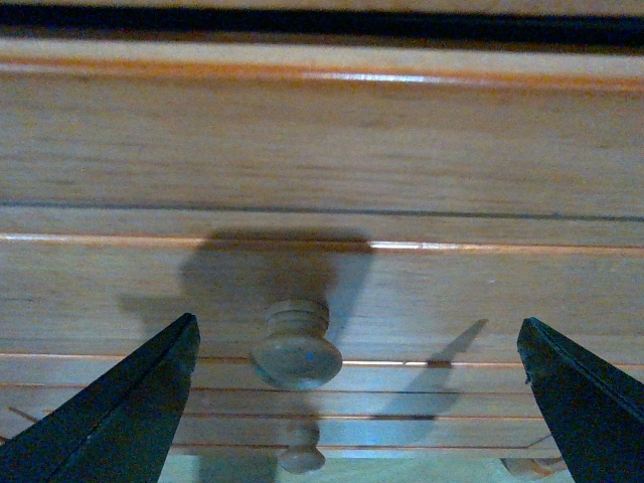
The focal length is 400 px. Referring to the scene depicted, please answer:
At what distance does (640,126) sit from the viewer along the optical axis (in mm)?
62

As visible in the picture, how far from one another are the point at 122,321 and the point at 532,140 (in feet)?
0.36

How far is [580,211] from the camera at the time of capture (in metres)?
0.08

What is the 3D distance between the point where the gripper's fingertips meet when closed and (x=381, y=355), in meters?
0.04

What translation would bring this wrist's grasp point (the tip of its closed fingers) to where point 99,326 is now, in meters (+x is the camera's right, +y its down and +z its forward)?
(-0.073, 0.001, 0.012)

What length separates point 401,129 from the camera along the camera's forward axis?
63 millimetres

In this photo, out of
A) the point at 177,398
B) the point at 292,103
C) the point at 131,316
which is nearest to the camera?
the point at 292,103

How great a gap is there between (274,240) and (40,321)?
3.08 inches

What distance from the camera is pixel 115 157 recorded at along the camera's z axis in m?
0.07

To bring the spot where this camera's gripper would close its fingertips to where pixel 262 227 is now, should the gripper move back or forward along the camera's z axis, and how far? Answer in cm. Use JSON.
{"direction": "back", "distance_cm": 2.1}

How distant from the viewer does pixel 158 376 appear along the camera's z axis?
0.08 m

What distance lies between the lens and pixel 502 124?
0.06 metres

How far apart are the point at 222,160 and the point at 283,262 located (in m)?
0.03

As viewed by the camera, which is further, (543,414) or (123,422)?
(543,414)

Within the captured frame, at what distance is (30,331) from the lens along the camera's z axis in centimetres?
11.8

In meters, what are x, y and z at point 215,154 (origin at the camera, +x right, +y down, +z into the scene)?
(-0.017, -0.015, 0.066)

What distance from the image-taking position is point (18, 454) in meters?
0.06

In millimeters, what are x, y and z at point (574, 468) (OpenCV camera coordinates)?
(53, 46, 83)

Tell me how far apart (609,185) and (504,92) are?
0.03m

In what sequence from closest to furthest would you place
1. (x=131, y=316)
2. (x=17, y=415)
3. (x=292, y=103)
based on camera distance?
(x=292, y=103), (x=131, y=316), (x=17, y=415)

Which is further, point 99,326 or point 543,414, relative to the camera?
point 99,326

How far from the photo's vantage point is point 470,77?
0.06 metres

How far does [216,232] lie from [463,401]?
143mm

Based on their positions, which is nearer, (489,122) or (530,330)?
(489,122)

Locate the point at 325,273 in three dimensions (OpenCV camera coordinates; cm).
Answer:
(0.1, 0.6, 9.3)

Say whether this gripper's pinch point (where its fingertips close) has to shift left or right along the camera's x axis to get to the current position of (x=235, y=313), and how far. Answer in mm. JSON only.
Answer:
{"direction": "left", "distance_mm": 32}

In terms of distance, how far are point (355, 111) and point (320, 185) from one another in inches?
0.62
